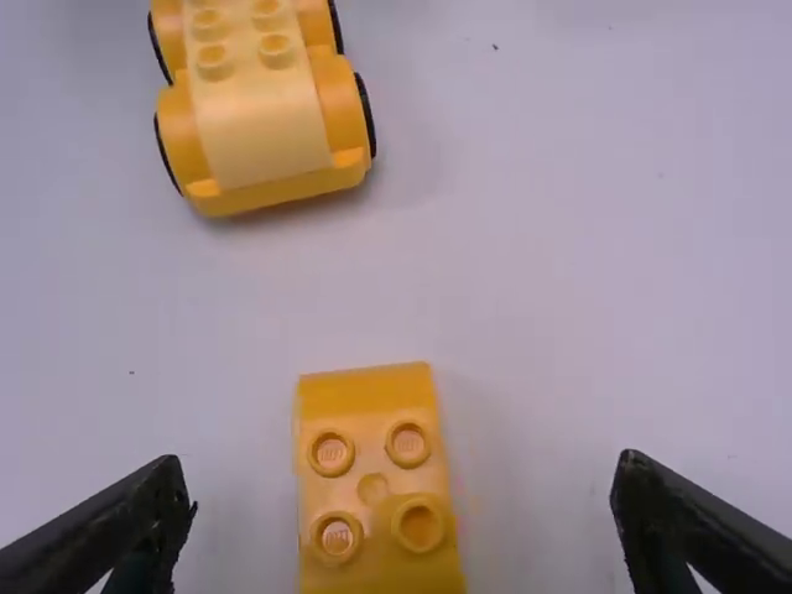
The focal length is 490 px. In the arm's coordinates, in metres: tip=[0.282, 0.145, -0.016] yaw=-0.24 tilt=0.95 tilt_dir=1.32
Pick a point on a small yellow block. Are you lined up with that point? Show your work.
Small yellow block: at (375, 478)
Going straight down, the gripper lands at: (401, 480)
Gap right in the picture ≈ -0.004 m
Gap up in the picture ≈ 0.000 m
Picture right, in the arm's axes = (cos(yaw), sin(yaw)) = (cos(-0.24), sin(-0.24)) = (0.971, -0.238)
Picture up, in the arm's axes = (-sin(yaw), cos(yaw)) = (0.238, 0.971)
Move = gap right × picture right + gap up × picture up = -0.004 × (0.971, -0.238) + 0.000 × (0.238, 0.971) = (-0.004, 0.001) m
Goal = tip + move = (0.282, 0.145) + (-0.004, 0.001) = (0.278, 0.146) m
Distance to move = √((-0.004)² + 0.001²) = 0.004 m
Lined up (within 0.02 m)? 0.004 < 0.02, so yes
